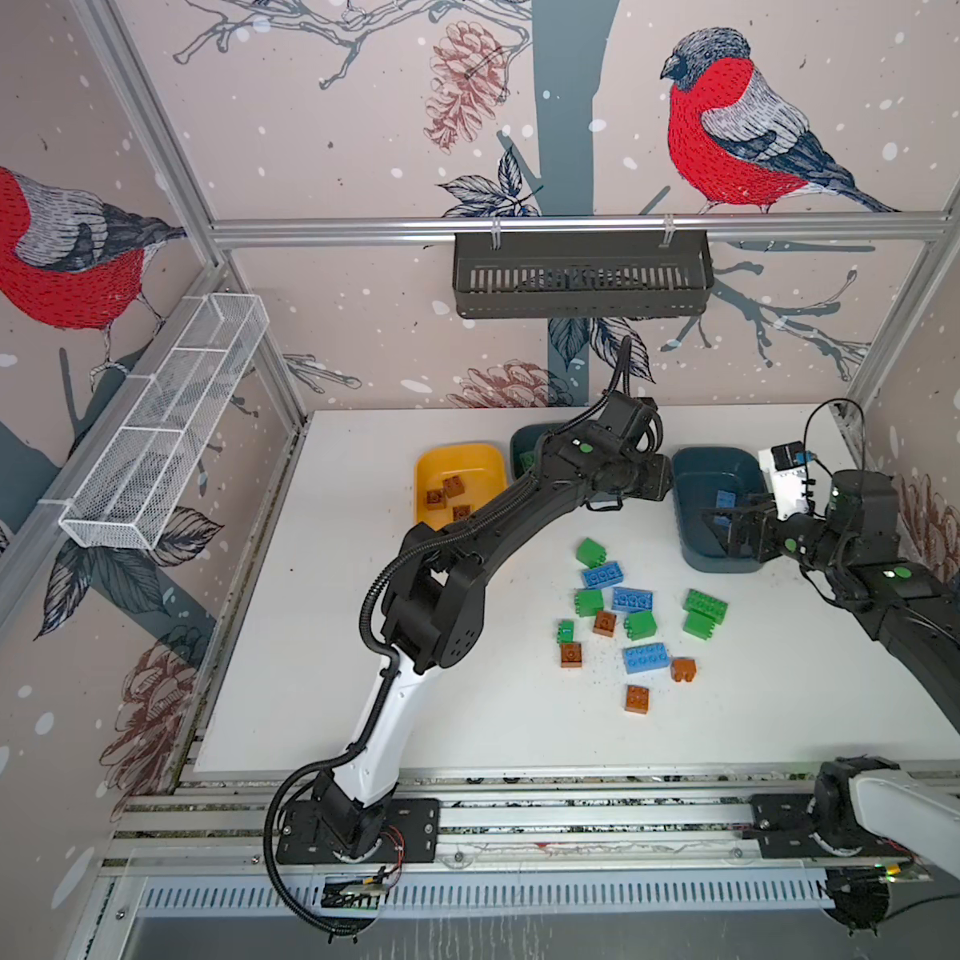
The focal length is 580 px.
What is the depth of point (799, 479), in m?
0.712
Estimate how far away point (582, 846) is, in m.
0.735
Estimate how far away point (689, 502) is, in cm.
109.5
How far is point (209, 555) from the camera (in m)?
0.986
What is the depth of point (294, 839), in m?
0.736
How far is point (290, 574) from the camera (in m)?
1.013
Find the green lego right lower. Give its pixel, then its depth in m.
(696, 623), 0.932 m
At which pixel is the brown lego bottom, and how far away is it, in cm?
(638, 698), 83.9 cm
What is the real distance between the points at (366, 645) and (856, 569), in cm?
49.1
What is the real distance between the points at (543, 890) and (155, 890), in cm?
47.4
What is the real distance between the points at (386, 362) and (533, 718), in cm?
74.3
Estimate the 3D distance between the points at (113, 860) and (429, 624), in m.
0.576
